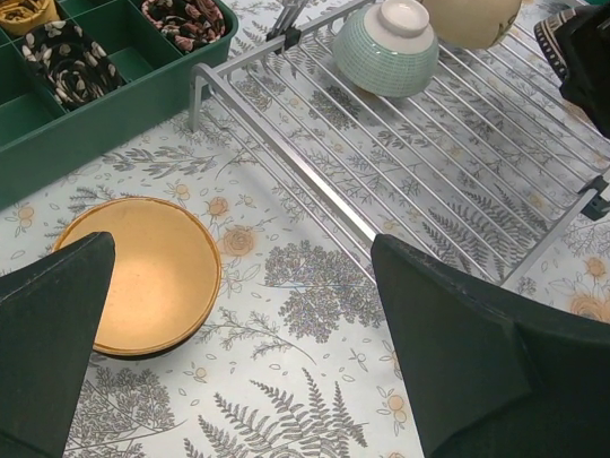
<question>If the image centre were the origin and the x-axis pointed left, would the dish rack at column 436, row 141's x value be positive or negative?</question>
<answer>Negative.</answer>
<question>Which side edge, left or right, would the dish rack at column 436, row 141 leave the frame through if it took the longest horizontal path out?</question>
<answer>Left.</answer>
